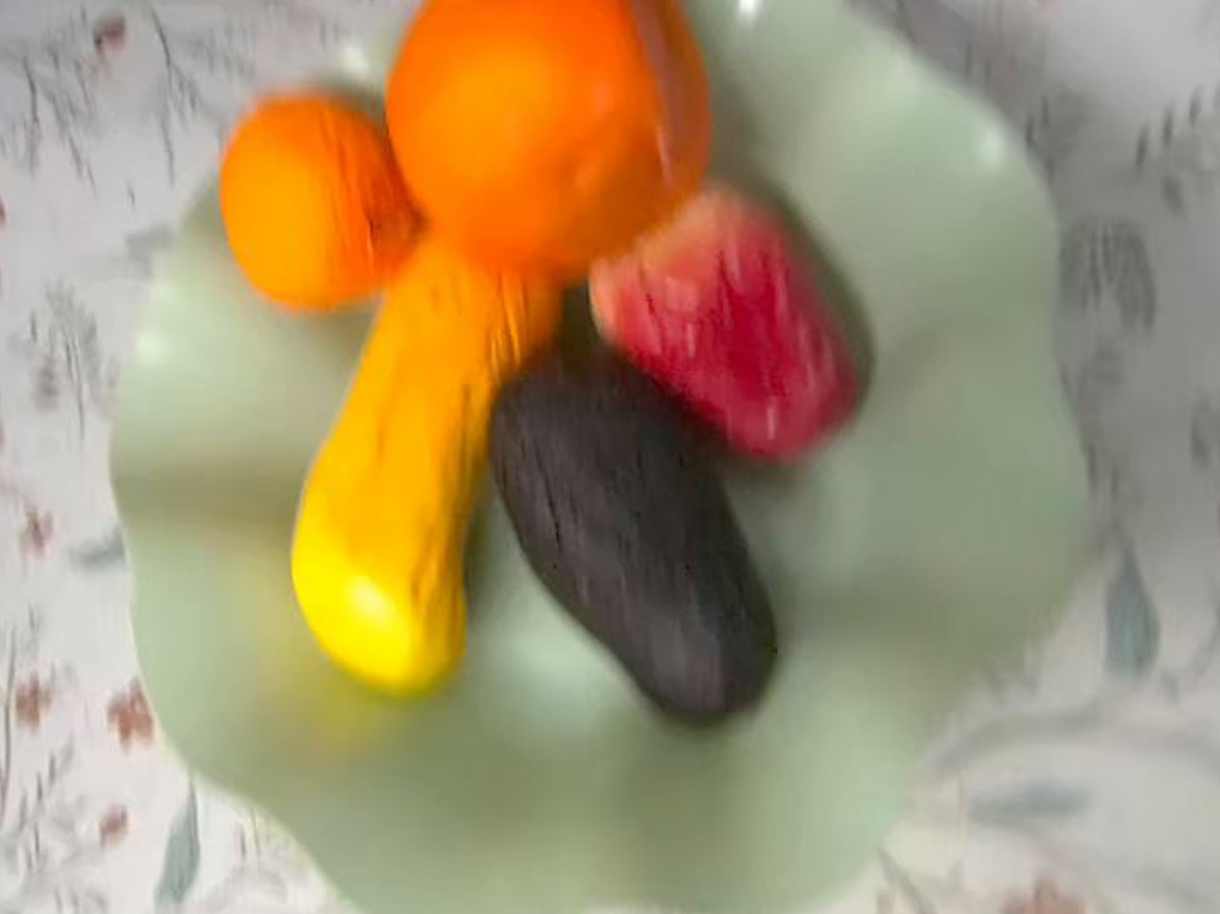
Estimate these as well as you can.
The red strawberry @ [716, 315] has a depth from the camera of 27.7 cm.
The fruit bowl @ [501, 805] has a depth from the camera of 27.3 cm.
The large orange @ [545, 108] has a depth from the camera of 24.5 cm.
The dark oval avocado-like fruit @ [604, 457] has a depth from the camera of 26.4 cm.
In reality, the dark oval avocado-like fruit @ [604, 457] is 4.6 cm wide.
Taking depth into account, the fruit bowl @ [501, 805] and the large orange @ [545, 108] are 15.1 cm apart.
